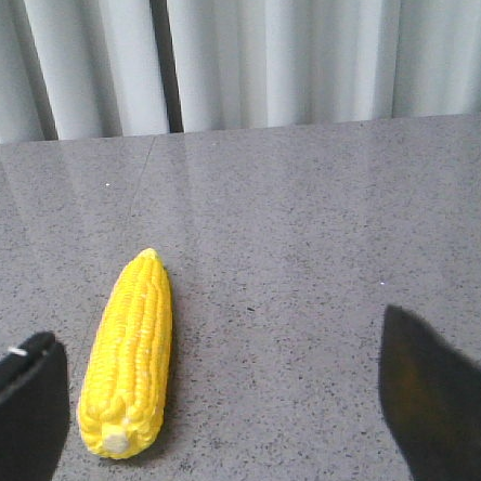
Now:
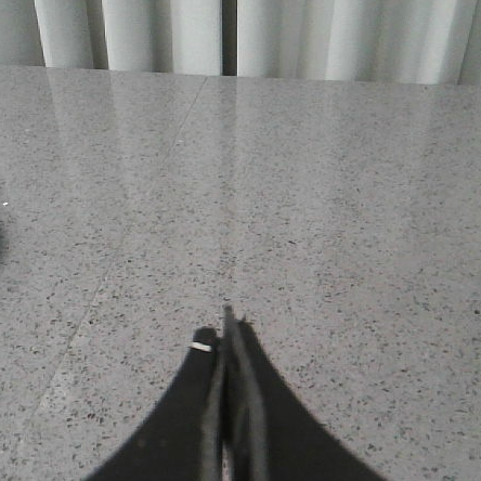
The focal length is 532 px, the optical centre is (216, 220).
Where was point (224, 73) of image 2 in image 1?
[172, 130]
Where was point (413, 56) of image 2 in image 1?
[346, 96]
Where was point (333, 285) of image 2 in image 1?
[292, 350]
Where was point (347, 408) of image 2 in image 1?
out of view
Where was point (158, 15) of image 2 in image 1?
[100, 83]
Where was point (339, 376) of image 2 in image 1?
[305, 448]
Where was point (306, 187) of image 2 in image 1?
[259, 247]
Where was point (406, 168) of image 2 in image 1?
[350, 214]
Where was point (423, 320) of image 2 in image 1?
[377, 376]
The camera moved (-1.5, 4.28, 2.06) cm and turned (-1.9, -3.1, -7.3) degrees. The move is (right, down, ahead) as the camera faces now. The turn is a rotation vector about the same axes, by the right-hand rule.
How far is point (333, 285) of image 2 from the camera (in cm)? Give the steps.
Same point in image 1: (292, 350)
Lens distortion: small
With the camera's turn undone = (292, 350) rotated by (1.9, 3.1, 7.3) degrees = (305, 343)
Disparity in y = 343 - 285 = 58 px
Pixels from centre = 343 - 220 = 123 px
Depth = (focal length × move down - pixels from centre × move ahead) / disparity = (532 × 4.28 - 123 × 2.06) / 58 = (2276.96 - 253.38) / 58 = 2023.58 / 58 = 34.9 cm
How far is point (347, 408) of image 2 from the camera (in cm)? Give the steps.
Same point in image 1: out of view, so can't triangulate
Estimated depth ≈ 27.0 cm
